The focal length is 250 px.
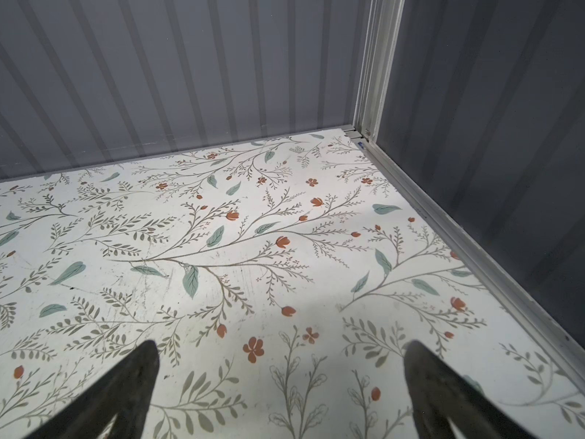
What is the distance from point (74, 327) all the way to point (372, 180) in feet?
1.15

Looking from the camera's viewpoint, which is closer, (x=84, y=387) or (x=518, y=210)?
(x=84, y=387)

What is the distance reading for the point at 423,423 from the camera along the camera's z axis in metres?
0.09

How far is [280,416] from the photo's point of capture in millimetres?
165

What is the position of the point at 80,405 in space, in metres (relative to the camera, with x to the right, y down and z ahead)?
(-0.055, 0.046, 0.063)

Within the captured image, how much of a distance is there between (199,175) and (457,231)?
36.2cm

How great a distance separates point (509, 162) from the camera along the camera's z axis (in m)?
0.26

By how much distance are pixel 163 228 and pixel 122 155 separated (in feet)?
0.78

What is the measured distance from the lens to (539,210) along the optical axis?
24.6 cm

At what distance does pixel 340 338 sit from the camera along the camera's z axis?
0.20m

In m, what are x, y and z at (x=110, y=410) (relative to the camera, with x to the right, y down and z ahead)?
(-0.051, 0.050, 0.068)

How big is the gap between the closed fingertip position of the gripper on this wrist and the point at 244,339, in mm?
116

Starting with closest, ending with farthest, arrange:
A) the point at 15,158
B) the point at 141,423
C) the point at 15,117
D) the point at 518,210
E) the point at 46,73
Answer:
the point at 141,423, the point at 518,210, the point at 46,73, the point at 15,117, the point at 15,158

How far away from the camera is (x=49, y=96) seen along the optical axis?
346mm

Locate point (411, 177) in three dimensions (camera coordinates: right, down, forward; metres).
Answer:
(0.196, -0.066, 0.415)

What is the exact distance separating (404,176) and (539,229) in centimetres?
18.7

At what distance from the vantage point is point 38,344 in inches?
7.75

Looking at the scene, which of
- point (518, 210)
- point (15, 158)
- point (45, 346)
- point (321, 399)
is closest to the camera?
point (321, 399)

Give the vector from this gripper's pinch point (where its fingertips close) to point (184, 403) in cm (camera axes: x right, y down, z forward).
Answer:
(-7.0, 7.1, 7.5)

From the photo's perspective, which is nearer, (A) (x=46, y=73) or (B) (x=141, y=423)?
(B) (x=141, y=423)

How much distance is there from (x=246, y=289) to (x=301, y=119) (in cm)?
34.8

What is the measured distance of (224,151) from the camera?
0.40 meters

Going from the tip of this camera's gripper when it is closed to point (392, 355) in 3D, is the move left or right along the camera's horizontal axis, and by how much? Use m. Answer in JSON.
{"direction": "right", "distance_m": 0.080}

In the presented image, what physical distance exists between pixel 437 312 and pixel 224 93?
41.0 centimetres

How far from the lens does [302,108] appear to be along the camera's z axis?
1.509ft

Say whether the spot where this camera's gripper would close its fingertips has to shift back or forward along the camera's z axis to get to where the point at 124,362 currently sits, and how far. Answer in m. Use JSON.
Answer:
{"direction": "back", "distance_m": 0.017}

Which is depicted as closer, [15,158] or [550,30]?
[550,30]
